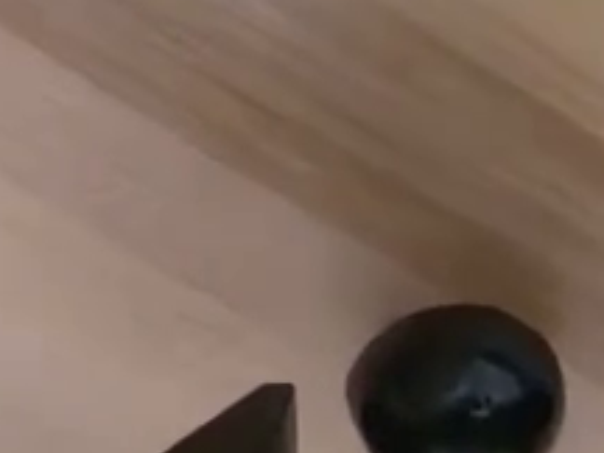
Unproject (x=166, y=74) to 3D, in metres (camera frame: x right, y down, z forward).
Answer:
(-0.017, -0.019, 0.118)

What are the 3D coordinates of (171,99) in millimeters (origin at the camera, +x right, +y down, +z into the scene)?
(-16, -16, 118)

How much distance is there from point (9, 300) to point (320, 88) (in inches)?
2.28

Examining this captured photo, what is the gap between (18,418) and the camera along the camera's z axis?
145mm

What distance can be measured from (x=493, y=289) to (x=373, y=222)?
0.059 feet

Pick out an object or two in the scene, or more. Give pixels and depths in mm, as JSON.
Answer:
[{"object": "small dark ball", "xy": [457, 404], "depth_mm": 107}]

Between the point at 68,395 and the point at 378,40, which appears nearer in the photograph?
the point at 378,40

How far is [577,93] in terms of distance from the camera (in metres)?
0.105

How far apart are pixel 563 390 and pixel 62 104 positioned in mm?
76

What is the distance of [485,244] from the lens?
11.5cm

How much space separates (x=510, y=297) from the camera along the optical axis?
117 millimetres

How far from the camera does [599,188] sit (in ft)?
0.356

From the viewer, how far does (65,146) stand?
0.125 metres

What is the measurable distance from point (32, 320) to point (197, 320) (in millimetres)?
26

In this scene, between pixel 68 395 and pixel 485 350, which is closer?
pixel 485 350

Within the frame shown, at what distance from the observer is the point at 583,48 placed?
0.103m

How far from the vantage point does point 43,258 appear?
5.23 inches

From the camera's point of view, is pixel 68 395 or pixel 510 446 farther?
pixel 68 395
